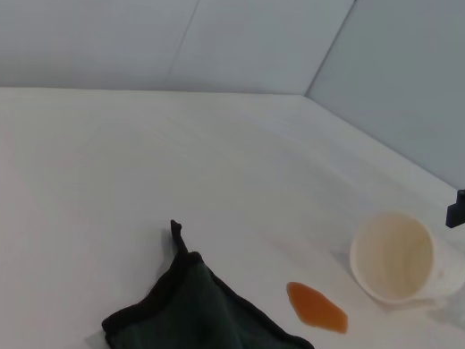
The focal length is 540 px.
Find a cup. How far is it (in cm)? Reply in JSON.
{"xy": [401, 259], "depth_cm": 43.9}
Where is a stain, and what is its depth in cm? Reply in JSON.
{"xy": [317, 307], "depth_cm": 39.4}
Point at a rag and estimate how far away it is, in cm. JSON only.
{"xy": [200, 324], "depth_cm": 30.0}
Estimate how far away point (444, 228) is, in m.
0.672
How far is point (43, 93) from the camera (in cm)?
50.5
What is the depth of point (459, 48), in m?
0.821
